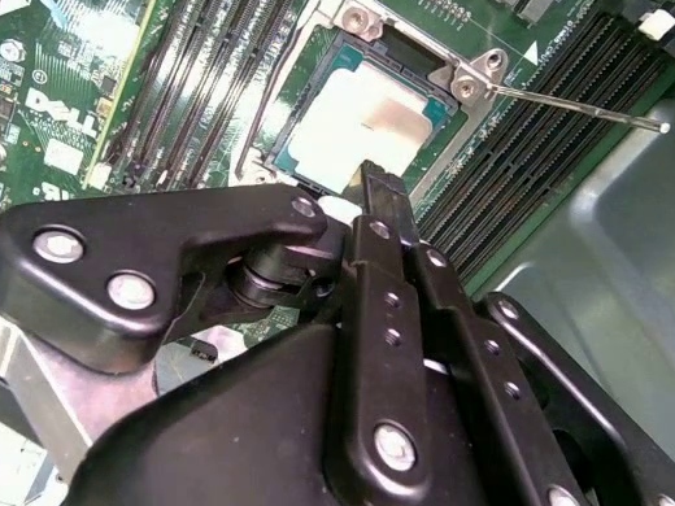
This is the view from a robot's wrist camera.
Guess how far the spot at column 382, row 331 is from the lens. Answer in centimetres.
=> 8 cm
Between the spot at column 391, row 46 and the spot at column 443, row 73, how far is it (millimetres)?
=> 21 mm
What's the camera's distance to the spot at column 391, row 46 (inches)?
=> 7 in
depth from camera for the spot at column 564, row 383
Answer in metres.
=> 0.11 m
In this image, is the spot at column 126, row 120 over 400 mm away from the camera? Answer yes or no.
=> no
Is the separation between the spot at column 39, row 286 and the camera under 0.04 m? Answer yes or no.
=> no
